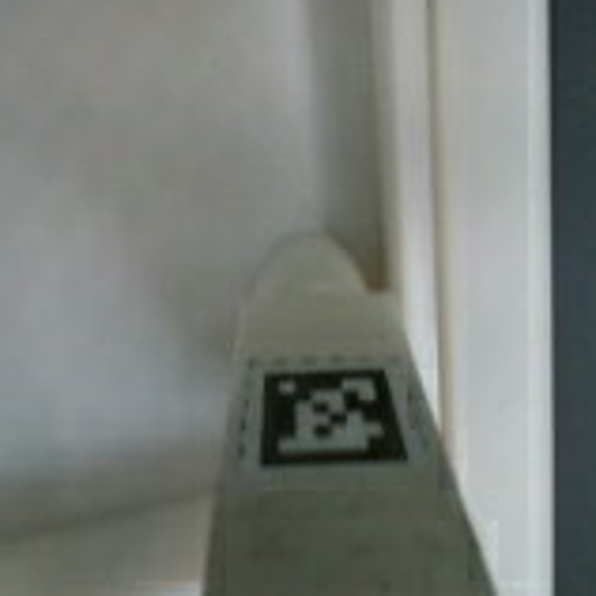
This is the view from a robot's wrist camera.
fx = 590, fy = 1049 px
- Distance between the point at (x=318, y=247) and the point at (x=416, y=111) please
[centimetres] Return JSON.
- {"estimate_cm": 3.3}
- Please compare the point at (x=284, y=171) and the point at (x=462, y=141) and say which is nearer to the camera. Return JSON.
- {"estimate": "point at (x=462, y=141)"}
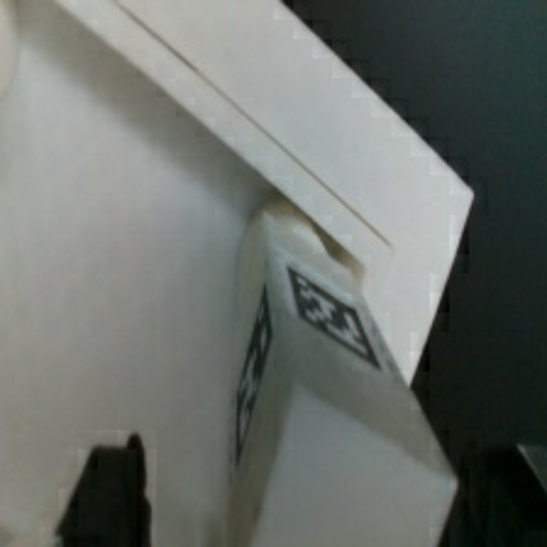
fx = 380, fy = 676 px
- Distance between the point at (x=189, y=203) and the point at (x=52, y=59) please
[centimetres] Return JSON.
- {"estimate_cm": 5.1}
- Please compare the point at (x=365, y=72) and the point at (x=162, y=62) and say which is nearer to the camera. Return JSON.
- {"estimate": "point at (x=162, y=62)"}
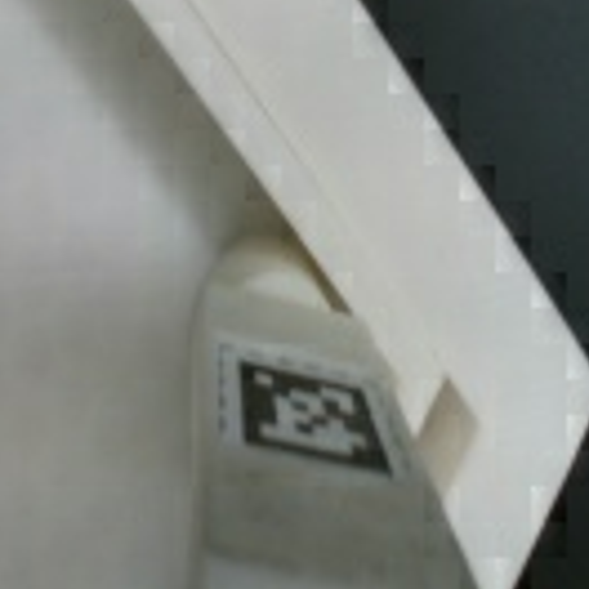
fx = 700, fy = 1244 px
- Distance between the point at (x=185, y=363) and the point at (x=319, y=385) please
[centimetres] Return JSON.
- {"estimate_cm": 5.9}
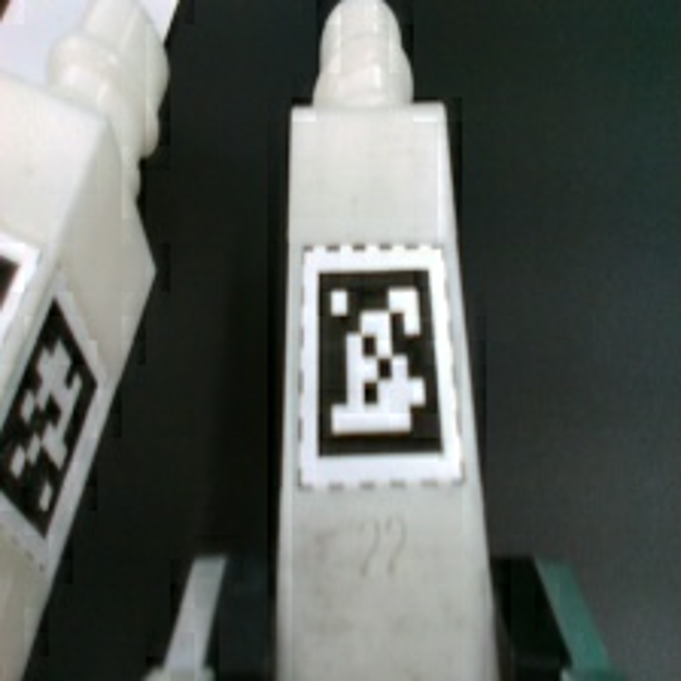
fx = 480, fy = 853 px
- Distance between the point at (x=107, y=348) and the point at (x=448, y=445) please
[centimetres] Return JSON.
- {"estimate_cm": 7.6}
